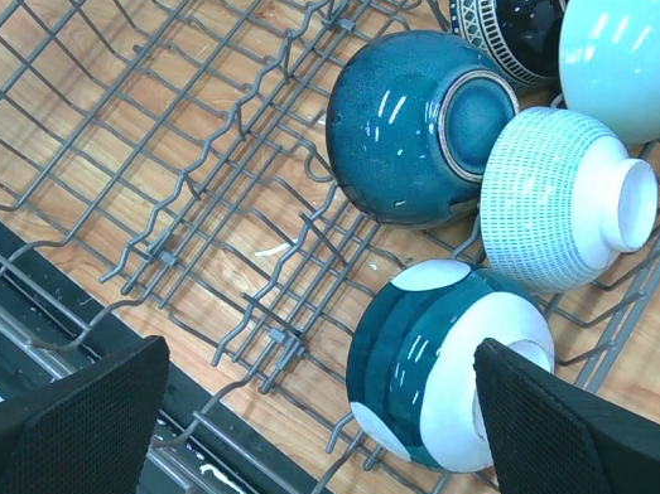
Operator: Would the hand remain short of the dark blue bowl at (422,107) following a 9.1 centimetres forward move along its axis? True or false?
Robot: True.
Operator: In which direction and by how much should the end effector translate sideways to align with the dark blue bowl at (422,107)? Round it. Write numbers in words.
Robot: Right five centimetres.
